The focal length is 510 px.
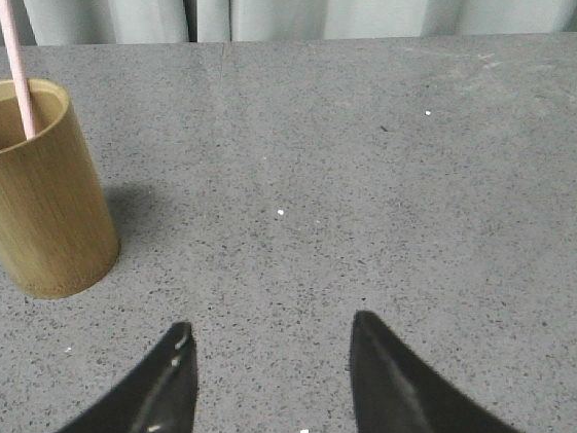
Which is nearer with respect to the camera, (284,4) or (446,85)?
(446,85)

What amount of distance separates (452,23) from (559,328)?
1.481ft

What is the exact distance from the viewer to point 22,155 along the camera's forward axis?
0.269 metres

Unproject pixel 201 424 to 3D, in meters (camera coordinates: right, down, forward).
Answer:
(-0.050, 0.120, 0.292)

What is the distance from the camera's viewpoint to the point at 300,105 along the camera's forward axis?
0.526 m

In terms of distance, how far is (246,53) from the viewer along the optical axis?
600 millimetres

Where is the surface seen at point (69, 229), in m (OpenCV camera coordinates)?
(-0.138, 0.008, 0.316)

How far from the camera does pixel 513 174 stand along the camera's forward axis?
44.9 cm

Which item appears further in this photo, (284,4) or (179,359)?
(284,4)

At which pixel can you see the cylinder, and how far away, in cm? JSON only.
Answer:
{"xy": [31, 187], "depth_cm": 28.2}

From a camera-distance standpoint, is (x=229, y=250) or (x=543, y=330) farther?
(x=229, y=250)

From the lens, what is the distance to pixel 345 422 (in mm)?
294

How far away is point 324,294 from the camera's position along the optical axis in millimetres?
357

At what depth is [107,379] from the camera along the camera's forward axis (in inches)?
12.20

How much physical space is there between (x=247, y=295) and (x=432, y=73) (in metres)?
0.355

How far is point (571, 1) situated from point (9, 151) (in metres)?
0.645

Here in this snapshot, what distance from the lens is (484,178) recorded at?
0.446 meters

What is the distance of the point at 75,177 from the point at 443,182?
0.971ft
